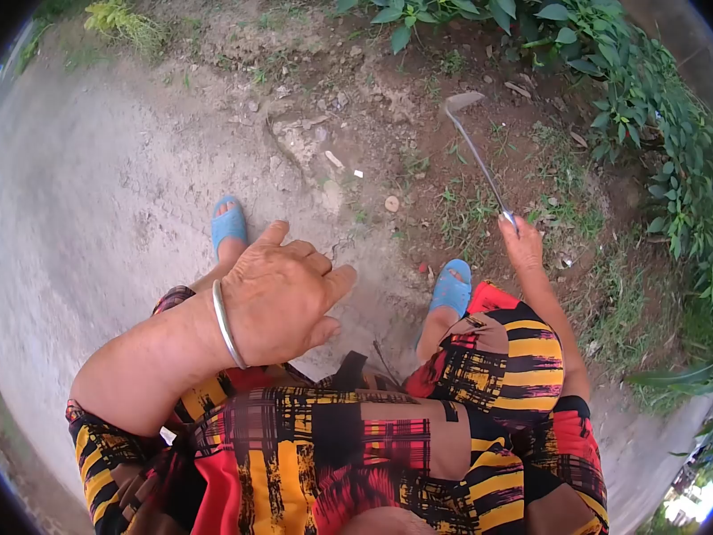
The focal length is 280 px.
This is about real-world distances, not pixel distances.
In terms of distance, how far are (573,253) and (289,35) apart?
0.882 meters

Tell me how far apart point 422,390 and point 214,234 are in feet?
1.753

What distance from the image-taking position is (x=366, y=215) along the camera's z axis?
1.971ft

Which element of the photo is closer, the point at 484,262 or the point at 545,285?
the point at 545,285

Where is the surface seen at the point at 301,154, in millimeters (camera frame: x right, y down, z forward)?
(-130, -266, 598)

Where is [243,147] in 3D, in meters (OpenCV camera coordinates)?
(-0.276, -0.291, 0.581)

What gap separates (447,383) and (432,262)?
39.0 centimetres

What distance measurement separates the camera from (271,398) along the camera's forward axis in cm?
21.6

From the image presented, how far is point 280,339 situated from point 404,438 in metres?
0.124

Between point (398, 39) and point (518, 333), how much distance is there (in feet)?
1.314

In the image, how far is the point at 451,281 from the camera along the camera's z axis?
0.591 meters

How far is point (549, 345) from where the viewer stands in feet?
0.675

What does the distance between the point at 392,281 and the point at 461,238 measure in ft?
0.618

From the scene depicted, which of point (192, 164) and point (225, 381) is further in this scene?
point (192, 164)

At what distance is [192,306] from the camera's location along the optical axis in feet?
0.522

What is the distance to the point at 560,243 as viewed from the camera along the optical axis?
53.9 cm

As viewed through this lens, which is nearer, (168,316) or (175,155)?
(168,316)

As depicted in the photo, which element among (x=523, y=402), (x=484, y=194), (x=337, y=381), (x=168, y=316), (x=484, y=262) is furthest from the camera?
(x=484, y=262)

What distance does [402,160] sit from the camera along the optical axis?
562 mm

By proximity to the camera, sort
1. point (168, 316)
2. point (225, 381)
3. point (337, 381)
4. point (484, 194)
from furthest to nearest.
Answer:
point (484, 194) > point (337, 381) > point (225, 381) > point (168, 316)

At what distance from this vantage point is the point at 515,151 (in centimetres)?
48.3

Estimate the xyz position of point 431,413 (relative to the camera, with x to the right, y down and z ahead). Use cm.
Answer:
(6.3, 12.4, 20.3)

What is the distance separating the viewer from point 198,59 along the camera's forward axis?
0.514 m
